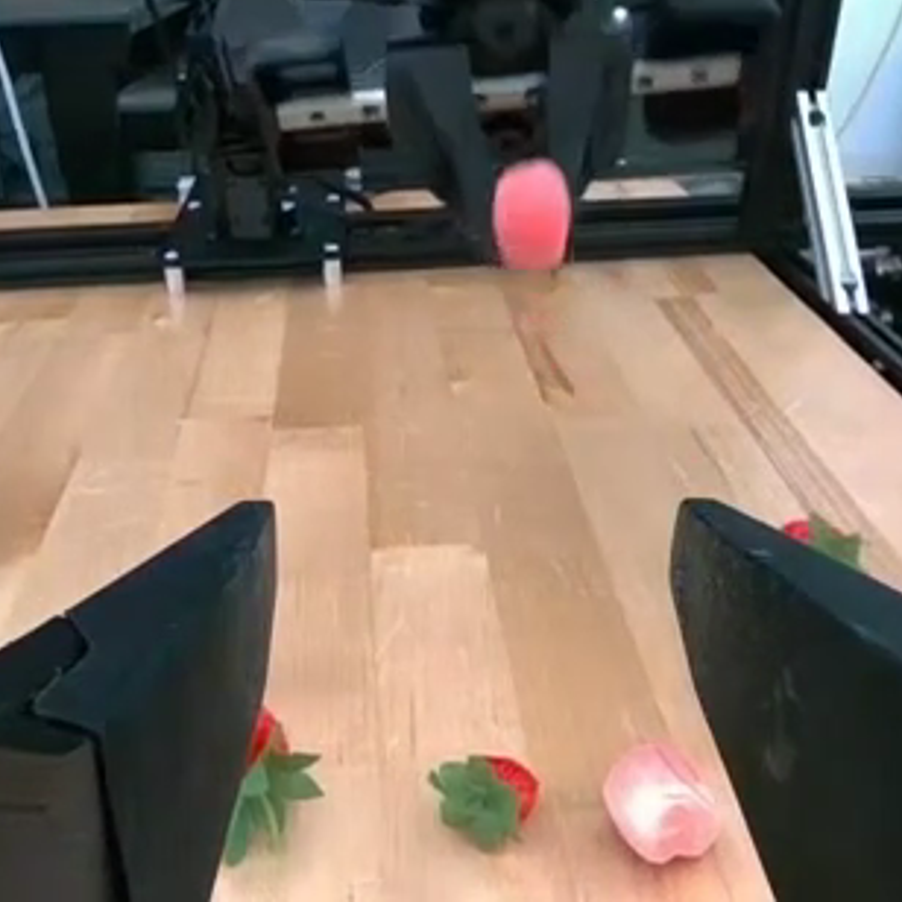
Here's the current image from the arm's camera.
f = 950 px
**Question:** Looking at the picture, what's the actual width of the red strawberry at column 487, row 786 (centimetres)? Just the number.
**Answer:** 2.6

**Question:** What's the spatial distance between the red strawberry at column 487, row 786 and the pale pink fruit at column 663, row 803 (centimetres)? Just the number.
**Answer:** 4.8

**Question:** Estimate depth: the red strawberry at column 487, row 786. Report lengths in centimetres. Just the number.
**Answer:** 26.7

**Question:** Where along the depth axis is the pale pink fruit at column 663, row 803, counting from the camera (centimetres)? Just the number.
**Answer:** 25.6

